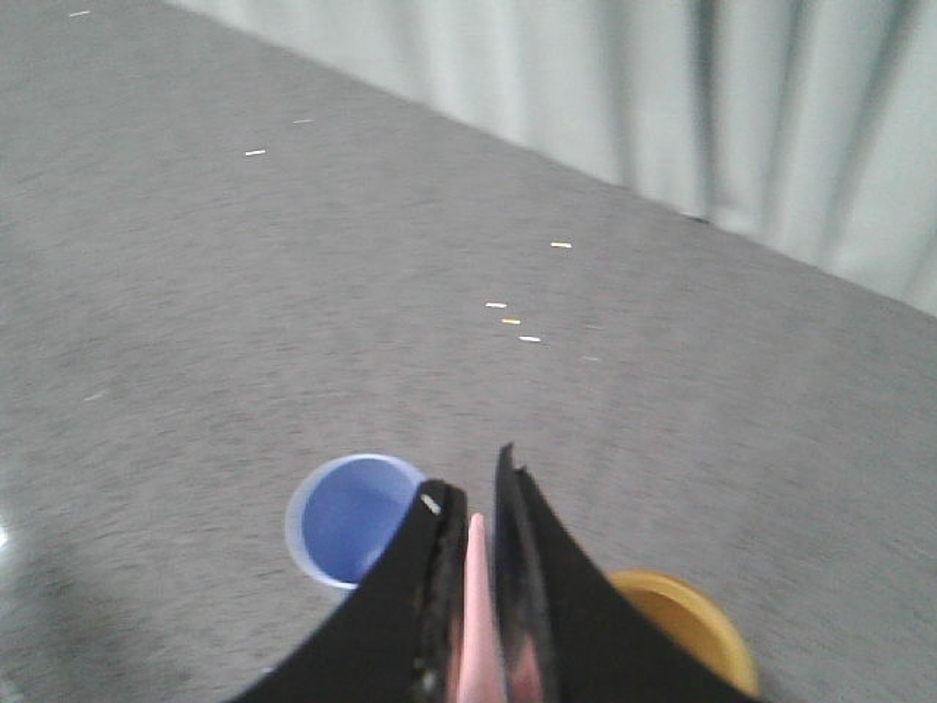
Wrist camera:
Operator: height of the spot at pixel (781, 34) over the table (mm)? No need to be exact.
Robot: 197 millimeters
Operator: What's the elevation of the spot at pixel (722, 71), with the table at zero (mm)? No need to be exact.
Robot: 159 millimeters
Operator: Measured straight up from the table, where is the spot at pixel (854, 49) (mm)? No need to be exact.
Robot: 200 millimeters
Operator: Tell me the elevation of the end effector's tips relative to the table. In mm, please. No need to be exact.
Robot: 366 millimeters
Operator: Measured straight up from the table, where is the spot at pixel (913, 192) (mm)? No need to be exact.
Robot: 111 millimeters
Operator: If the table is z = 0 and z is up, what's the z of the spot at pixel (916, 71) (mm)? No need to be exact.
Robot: 196 millimeters
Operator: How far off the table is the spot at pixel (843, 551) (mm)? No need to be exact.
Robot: 0 millimeters
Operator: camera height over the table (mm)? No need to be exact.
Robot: 477 millimeters
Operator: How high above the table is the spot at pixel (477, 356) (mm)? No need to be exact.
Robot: 0 millimeters
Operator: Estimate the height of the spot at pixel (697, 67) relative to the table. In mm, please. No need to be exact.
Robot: 159 millimeters
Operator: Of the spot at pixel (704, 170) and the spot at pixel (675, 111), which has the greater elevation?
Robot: the spot at pixel (675, 111)
